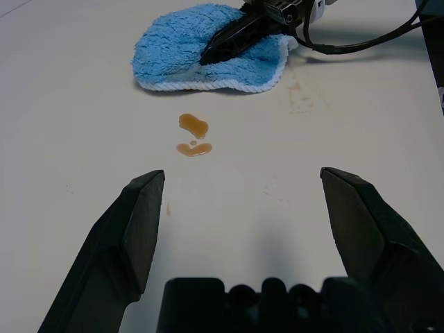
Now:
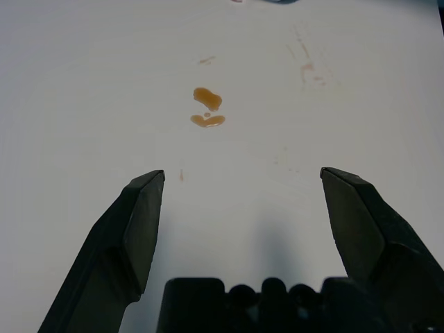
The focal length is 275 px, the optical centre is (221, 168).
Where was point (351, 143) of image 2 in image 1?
[340, 167]
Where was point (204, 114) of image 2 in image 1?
[190, 143]
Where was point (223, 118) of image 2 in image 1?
[209, 146]
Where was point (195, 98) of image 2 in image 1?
[180, 126]
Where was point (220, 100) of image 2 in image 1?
[207, 126]
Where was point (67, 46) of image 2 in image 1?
[50, 76]
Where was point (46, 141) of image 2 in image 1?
[27, 179]
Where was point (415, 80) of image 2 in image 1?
[400, 98]
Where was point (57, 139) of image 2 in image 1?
[38, 175]
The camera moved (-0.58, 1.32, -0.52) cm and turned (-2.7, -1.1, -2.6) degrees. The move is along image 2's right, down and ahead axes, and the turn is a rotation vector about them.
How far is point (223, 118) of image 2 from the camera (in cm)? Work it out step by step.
Match in image 1: (209, 146)
Lens distortion: small
Without the rotation = (209, 146) rotated by (2.7, 1.1, 2.6) degrees = (216, 133)
Parallax in y = 133 - 118 = 15 px
Pixels from centre = 133 - 168 = -35 px
Depth = (focal length × move down - pixels from centre × move ahead) / parallax = (275 × 1.32 - (-35) × (-0.52)) / 15 = (363 - 18.2) / 15 = 344.8 / 15 = 23.0 cm
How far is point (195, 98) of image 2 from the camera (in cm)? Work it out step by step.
Match in image 1: (180, 126)
Lens distortion: small
Without the rotation = (180, 126) rotated by (2.7, 1.1, 2.6) degrees = (187, 111)
Parallax in y = 111 - 98 = 13 px
Pixels from centre = 111 - 168 = -57 px
Depth = (focal length × move down - pixels from centre × move ahead) / parallax = (275 × 1.32 - (-57) × (-0.52)) / 13 = (363 - 29.64) / 13 = 333.36 / 13 = 25.6 cm
